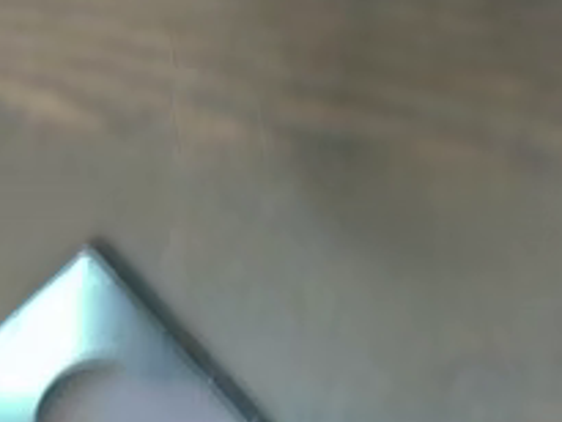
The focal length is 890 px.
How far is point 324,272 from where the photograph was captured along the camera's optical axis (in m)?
0.34

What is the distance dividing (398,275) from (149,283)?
0.308 ft

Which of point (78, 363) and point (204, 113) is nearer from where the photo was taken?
point (78, 363)

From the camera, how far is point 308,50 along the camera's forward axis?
0.36 metres

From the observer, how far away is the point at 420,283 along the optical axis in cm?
33.7

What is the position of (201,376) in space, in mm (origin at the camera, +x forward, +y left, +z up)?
(329, 28, -58)

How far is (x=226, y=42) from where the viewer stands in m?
0.36

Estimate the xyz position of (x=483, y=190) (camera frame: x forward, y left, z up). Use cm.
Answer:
(34.2, -7.9, 0.8)

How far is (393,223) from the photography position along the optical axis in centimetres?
34.2

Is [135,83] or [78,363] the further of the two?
[135,83]

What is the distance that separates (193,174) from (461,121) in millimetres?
107

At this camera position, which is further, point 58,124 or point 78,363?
point 58,124

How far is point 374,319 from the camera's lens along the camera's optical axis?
33.6 cm

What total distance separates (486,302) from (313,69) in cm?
11.3

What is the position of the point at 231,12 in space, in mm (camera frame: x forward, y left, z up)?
(362, 20, 82)

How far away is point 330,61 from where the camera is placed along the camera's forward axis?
35.5cm

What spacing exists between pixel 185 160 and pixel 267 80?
4.5cm

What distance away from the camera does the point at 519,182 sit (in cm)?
34.1

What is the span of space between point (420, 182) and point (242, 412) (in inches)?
4.26

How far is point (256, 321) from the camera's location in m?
0.34

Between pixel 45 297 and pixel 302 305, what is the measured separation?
94 millimetres
